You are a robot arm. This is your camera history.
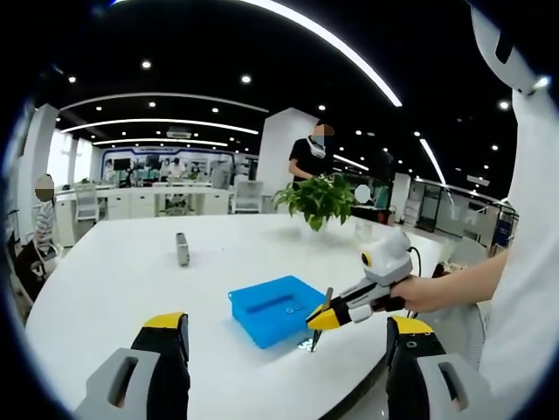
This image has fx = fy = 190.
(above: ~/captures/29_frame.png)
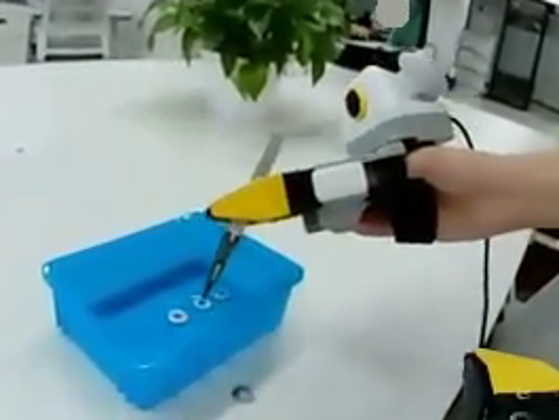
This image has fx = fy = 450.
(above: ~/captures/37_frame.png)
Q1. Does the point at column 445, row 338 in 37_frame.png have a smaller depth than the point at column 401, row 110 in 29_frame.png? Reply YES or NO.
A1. YES.

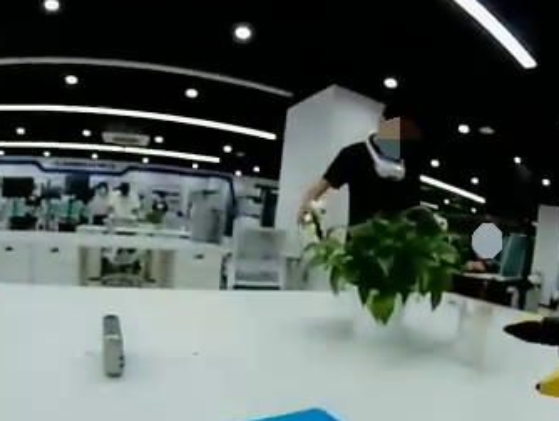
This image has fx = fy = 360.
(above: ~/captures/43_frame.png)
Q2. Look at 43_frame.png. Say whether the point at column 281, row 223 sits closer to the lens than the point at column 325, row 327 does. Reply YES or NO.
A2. NO.

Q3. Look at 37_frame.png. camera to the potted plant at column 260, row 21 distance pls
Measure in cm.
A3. 68.7 cm.

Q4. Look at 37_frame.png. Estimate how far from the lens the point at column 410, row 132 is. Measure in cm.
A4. 29.4 cm.

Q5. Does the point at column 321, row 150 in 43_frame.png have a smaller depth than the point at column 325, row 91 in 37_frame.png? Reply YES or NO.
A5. NO.

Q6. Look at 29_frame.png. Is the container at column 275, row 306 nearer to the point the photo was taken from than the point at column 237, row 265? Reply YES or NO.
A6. YES.

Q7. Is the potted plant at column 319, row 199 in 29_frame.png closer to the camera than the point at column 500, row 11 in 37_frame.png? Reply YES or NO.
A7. YES.

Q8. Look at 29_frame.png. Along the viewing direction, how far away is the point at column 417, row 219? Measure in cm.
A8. 469.1 cm.

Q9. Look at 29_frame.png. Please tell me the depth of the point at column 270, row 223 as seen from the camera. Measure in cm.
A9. 111.4 cm.

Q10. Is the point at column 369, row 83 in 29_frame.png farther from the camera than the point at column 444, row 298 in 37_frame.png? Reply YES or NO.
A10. YES.

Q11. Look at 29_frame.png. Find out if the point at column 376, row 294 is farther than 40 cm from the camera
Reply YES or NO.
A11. NO.

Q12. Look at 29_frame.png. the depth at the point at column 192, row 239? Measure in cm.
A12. 68.3 cm.

